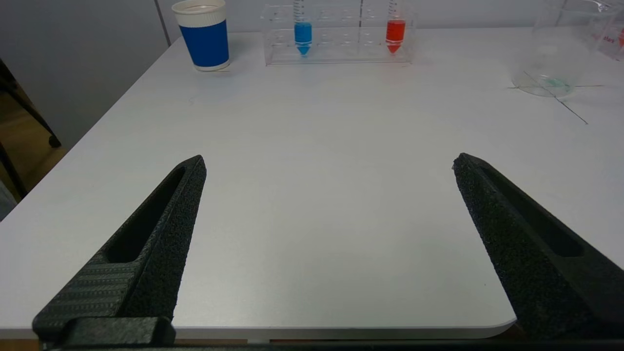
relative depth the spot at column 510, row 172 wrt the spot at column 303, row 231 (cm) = 4.5
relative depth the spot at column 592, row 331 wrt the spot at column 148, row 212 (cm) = -2.7
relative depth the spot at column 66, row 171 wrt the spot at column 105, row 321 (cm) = 28.0
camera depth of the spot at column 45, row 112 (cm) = 90.6
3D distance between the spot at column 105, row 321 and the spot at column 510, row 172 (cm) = 35.3
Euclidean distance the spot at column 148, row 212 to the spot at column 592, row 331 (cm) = 10.7
